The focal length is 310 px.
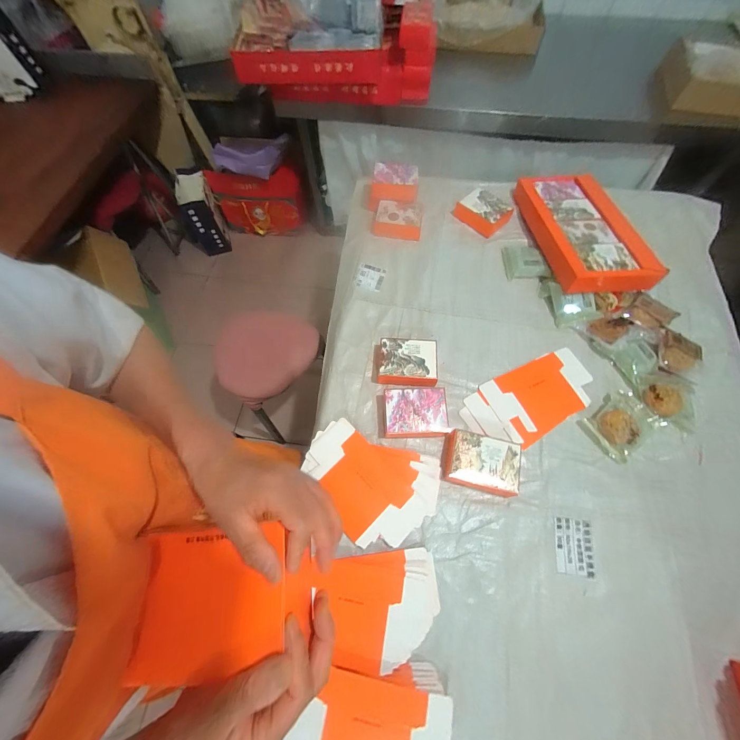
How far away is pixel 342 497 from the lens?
62.0cm

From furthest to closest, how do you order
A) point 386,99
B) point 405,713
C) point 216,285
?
point 216,285, point 386,99, point 405,713

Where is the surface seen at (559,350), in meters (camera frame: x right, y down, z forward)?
(0.461, -0.048, 0.765)

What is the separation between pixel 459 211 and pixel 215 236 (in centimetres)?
139.0

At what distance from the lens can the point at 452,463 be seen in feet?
2.027

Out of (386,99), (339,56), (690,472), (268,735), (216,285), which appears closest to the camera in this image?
(268,735)

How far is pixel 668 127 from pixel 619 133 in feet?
0.506

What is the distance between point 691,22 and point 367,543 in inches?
105.77

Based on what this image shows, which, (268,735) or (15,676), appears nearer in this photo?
(15,676)

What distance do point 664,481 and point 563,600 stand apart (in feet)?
1.063

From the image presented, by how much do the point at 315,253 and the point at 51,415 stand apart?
1841mm

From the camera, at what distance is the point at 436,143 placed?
1.340m

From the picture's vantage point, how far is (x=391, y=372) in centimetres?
69.9

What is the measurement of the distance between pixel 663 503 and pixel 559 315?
1.466 ft

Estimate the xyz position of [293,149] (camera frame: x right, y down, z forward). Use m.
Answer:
(-0.354, -1.024, 1.457)

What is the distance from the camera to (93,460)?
0.659 feet

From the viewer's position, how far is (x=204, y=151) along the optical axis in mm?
1744

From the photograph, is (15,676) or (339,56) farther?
(339,56)

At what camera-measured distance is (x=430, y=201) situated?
101.0cm

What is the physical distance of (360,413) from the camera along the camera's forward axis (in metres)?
0.705

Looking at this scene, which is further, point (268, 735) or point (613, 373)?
point (613, 373)

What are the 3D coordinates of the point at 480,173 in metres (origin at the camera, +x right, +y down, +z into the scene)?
(0.499, -0.889, 1.424)

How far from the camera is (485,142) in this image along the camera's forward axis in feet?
4.289
